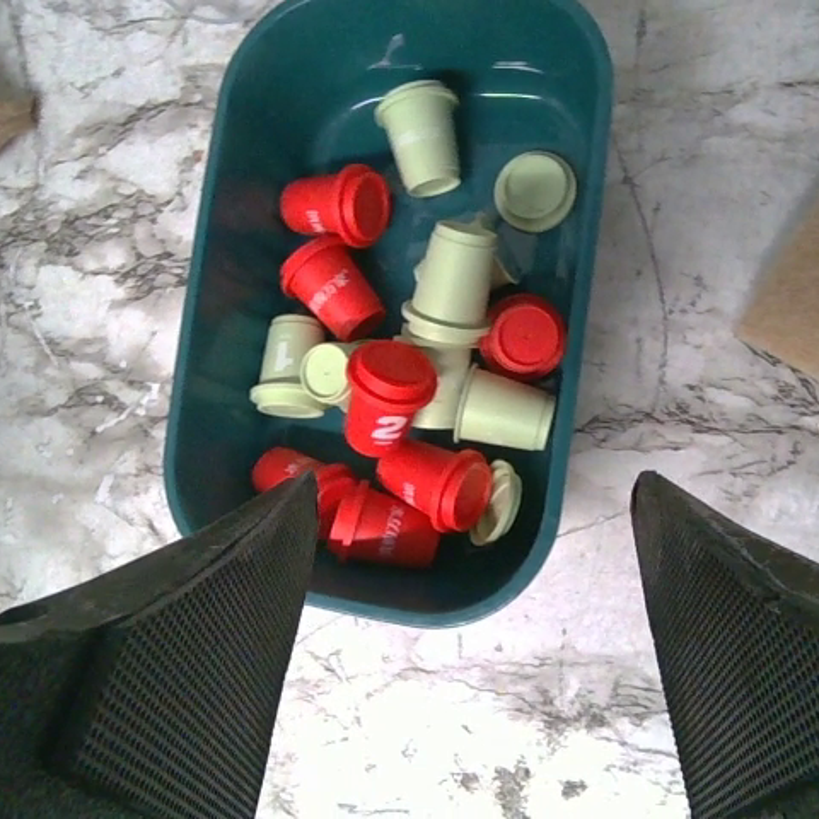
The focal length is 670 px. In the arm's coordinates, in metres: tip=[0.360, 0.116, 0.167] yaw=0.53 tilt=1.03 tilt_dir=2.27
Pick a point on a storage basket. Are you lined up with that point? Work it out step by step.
Storage basket: at (304, 103)
Spot straight below the gripper: (536, 496)
Offset right in the image ~ -0.113 m
Offset up in the image ~ 0.182 m
Image right, in the arm's axes = (cos(yaw), sin(yaw)) = (cos(0.53), sin(0.53)) = (0.863, 0.506)
Image up, in the arm's axes = (-sin(yaw), cos(yaw)) = (-0.506, 0.863)
Move = offset right * image right + offset up * image up = -0.113 * (0.863, 0.506) + 0.182 * (-0.506, 0.863) = (-0.190, 0.100) m
Target = tip + move = (0.360, 0.116) + (-0.190, 0.100) = (0.170, 0.216) m
Length of the move = sqrt((-0.190)**2 + 0.100**2) = 0.215 m
Lined up (within 0.02 m)? 0.215 >= 0.02, so no
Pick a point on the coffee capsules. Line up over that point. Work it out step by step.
Coffee capsules: at (396, 403)
Spot straight below the gripper: (536, 496)
Offset right in the image ~ -0.053 m
Offset up in the image ~ 0.034 m
Image right, in the arm's axes = (cos(yaw), sin(yaw)) = (cos(0.53), sin(0.53)) = (0.863, 0.506)
Image up, in the arm's axes = (-sin(yaw), cos(yaw)) = (-0.506, 0.863)
Move = offset right * image right + offset up * image up = -0.053 * (0.863, 0.506) + 0.034 * (-0.506, 0.863) = (-0.063, 0.003) m
Target = tip + move = (0.360, 0.116) + (-0.063, 0.003) = (0.297, 0.119) m
Length of the move = sqrt((-0.063)**2 + 0.003**2) = 0.063 m
Lined up before moving (within 0.02 m)? 0.063 >= 0.02, so no
